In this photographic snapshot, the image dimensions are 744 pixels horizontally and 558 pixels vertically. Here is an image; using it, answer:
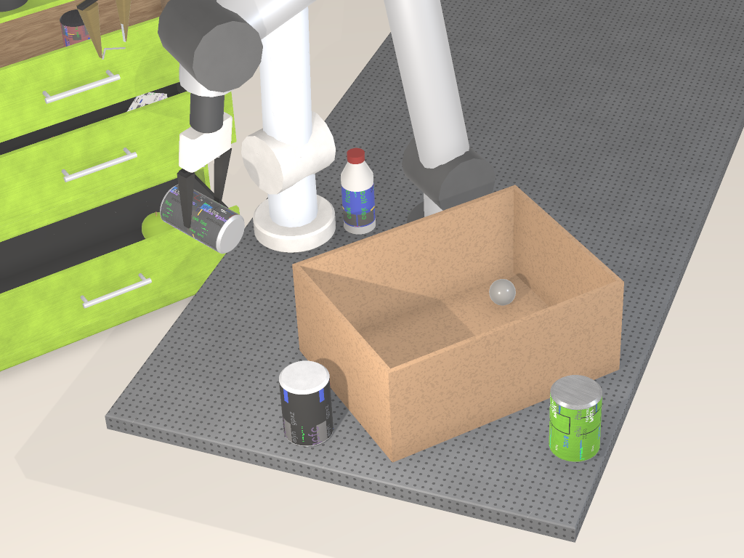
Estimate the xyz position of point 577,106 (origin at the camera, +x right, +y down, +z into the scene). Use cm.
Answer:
(38.7, -32.4, 334.2)

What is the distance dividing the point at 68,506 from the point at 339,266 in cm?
109.0

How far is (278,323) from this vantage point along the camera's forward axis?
9.385 feet

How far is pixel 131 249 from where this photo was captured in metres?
3.688

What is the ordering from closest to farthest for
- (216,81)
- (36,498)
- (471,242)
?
(216,81) < (471,242) < (36,498)

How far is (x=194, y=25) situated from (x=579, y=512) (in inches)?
34.18

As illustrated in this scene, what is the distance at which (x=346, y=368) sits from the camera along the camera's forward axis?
8.651 ft

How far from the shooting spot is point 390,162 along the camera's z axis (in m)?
3.218

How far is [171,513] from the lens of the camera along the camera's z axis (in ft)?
11.553

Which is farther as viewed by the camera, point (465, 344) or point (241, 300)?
point (241, 300)

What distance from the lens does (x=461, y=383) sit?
101.39 inches

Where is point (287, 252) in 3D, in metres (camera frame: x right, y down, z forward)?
(-0.143, -0.045, 3.010)

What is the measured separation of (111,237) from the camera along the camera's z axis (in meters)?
3.965

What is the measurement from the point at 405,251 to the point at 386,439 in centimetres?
34.8

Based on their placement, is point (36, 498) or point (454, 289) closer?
point (454, 289)

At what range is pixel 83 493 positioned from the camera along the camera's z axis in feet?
11.733

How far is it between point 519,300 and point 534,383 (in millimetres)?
254

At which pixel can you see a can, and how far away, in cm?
[575, 418], 251.9 cm
